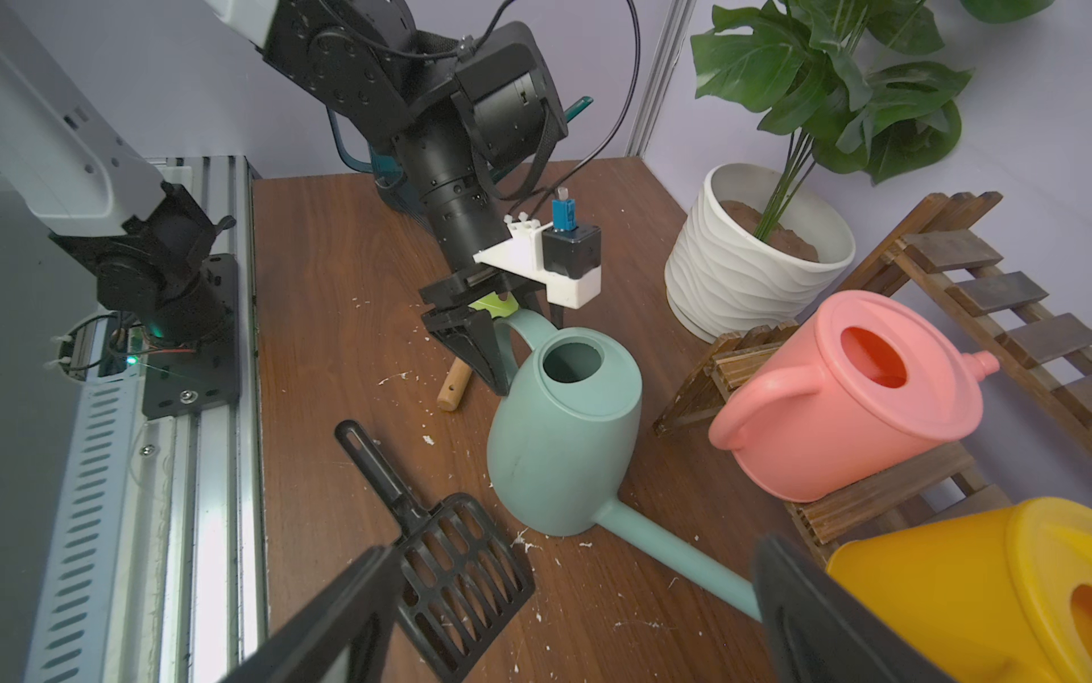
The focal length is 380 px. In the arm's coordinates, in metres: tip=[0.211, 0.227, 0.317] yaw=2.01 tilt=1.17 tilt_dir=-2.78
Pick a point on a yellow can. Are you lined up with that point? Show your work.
Yellow can: at (980, 584)
Where the gripper would land, going straight down: (503, 649)
Offset right in the image ~ 0.198 m
Offset up in the image ~ 0.011 m
Image right, in the arm's axes = (cos(yaw), sin(yaw)) = (cos(2.01), sin(2.01)) = (-0.425, 0.905)
Image up, in the arm's axes = (-sin(yaw), cos(yaw)) = (-0.905, -0.425)
Move = offset right * image right + offset up * image up = 0.198 * (-0.425, 0.905) + 0.011 * (-0.905, -0.425) = (-0.094, 0.175) m
Target = tip + move = (0.211, 0.227) + (-0.094, 0.175) = (0.117, 0.402) m
Distance to move = sqrt((-0.094)**2 + 0.175**2) = 0.199 m
Lined up (within 0.02 m)? 0.199 >= 0.02, so no
